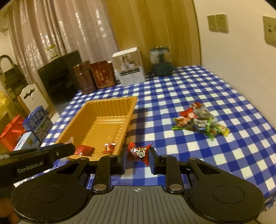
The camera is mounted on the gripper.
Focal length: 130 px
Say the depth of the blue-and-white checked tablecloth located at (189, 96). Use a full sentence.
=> The blue-and-white checked tablecloth located at (189, 96) is at a depth of 48.1cm.
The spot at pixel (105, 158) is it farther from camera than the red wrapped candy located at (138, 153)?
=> No
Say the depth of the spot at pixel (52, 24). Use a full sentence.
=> The scene depth at the spot at pixel (52, 24) is 109.0cm.
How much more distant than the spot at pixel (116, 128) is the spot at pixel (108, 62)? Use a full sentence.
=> Depth-wise, the spot at pixel (108, 62) exceeds the spot at pixel (116, 128) by 22.2cm.
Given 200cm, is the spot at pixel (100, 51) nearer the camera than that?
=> Yes
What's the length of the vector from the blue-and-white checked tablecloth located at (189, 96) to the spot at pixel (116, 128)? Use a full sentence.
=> Going straight from the blue-and-white checked tablecloth located at (189, 96) to the spot at pixel (116, 128) covers 30.9cm.
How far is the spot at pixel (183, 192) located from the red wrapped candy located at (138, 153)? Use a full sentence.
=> A straight line from the spot at pixel (183, 192) to the red wrapped candy located at (138, 153) would be 8.6cm long.
